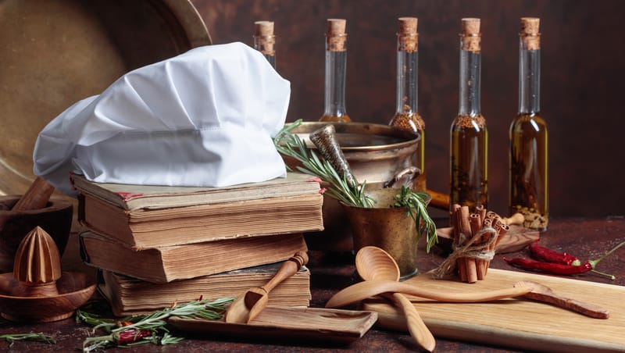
How much is the distance from the old book with worn cover seen at (193,194) to the spot at (37,194), in feet? Answer in JSON. -> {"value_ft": 0.8}
Is distance camera to the hardcover book seen at (202,219) smaller than 8 ft? Answer in JSON. -> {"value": true}
How far is the glass bottle seen at (529,136) from where the picture was taken, in feet? Answer in JSON. -> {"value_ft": 5.5}
What's the as-the-crow-flies distance from the white chef's hat seen at (173,125) to the hardcover book seen at (202,219), in feet? Answer in JSON. -> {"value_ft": 0.4}
